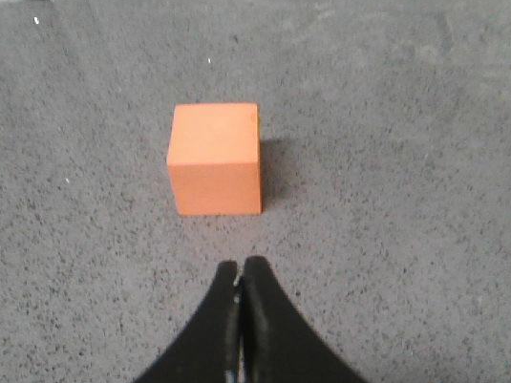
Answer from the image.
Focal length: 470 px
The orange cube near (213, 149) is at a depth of 312 mm.
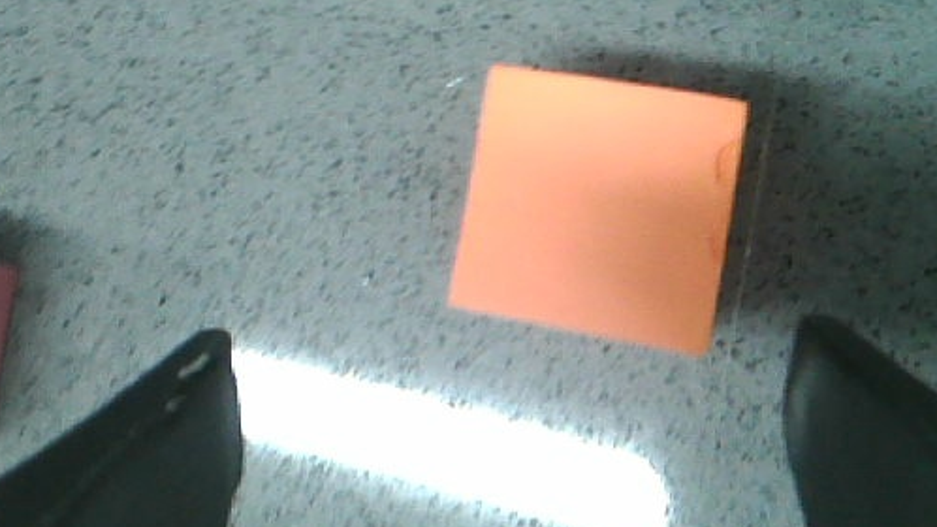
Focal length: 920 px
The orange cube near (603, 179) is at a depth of 214 mm.
